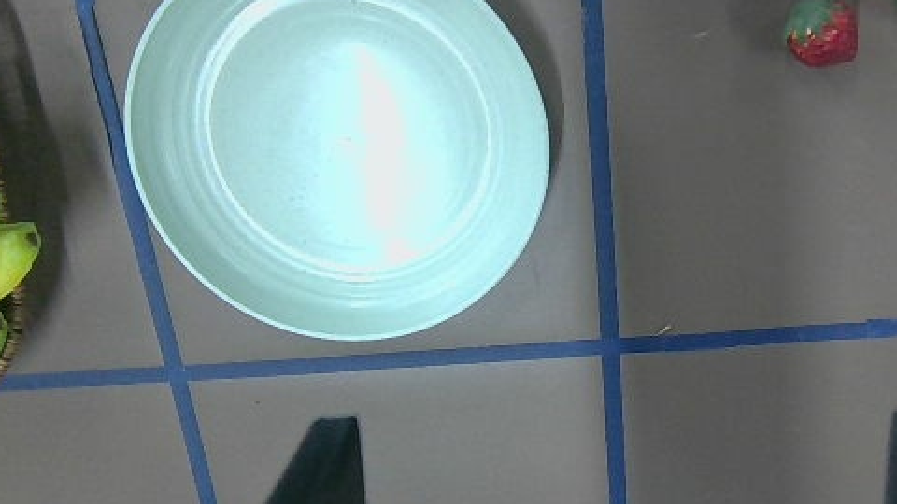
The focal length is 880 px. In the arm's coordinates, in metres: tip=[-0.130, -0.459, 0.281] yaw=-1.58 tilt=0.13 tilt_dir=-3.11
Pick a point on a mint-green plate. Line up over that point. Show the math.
Mint-green plate: pixel (341, 139)
Going straight down, the gripper lands at: (592, 109)
Offset right in the picture ≈ -0.123 m
Offset up in the picture ≈ -0.010 m
Picture right, in the arm's axes = (cos(yaw), sin(yaw)) = (cos(-1.58), sin(-1.58)) = (-0.009, -1.000)
Picture up, in the arm's axes = (-sin(yaw), cos(yaw)) = (1.000, -0.009)
Move = offset right × picture right + offset up × picture up = -0.123 × (-0.009, -1.000) + (-0.010) × (1.000, -0.009) = (-0.009, 0.123) m
Goal = tip + move = (-0.130, -0.459) + (-0.009, 0.123) = (-0.139, -0.336) m
Length of the move = √((-0.009)² + 0.123²) = 0.123 m
Already lined up (within 0.02 m)? 0.123 ≥ 0.02, so no
